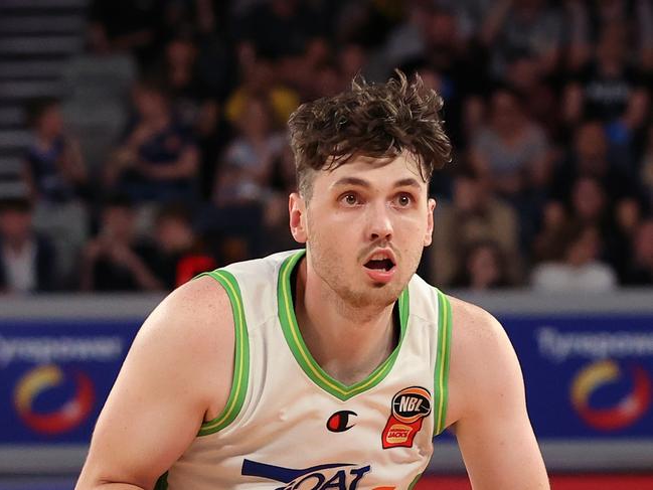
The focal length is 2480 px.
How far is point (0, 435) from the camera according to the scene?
13468 millimetres

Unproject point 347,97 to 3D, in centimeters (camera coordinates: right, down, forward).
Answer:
(5, -33, 557)

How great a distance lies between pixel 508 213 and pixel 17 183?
18.6 ft

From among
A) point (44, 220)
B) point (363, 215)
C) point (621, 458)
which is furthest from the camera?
point (44, 220)

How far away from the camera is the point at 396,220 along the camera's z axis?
5.39 metres

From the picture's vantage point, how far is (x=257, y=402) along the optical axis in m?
5.66

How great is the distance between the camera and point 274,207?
15.5 m

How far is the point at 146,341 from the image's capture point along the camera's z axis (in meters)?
5.45

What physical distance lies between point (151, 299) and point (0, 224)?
2373mm

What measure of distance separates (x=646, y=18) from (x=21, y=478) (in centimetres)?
736

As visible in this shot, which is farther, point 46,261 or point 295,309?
point 46,261

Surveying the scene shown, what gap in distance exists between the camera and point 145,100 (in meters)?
17.3

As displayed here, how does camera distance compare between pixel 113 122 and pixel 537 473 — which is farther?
pixel 113 122

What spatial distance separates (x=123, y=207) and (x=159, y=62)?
288cm

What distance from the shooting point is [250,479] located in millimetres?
5793

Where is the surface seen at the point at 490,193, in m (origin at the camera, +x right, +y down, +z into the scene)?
(1.08, -0.34, 16.30)

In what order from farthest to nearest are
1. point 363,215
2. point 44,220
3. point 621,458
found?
point 44,220
point 621,458
point 363,215

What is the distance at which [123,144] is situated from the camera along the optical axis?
17.3 m

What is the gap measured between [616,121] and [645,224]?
5.91 ft

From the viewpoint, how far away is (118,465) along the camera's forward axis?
538cm

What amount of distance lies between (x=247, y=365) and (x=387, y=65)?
1270 cm

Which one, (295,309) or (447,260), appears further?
(447,260)

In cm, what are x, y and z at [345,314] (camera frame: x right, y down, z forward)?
(5, 16, 585)
